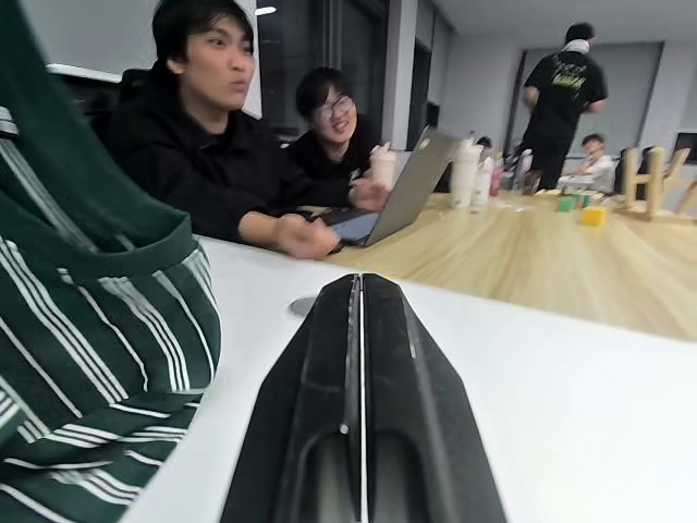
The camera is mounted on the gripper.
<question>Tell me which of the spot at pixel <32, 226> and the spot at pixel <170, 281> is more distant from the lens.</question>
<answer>spot at pixel <170, 281></answer>
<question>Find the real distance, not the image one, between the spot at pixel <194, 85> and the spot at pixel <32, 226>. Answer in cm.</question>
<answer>73.9</answer>
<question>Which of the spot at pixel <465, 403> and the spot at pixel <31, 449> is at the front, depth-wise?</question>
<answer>spot at pixel <465, 403></answer>
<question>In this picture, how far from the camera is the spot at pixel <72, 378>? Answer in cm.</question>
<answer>18.2</answer>
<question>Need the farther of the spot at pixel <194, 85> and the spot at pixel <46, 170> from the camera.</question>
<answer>spot at pixel <194, 85></answer>
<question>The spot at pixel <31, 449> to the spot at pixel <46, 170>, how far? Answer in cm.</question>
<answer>14.3</answer>
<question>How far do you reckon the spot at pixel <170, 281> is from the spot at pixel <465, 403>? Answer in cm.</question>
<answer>19.2</answer>
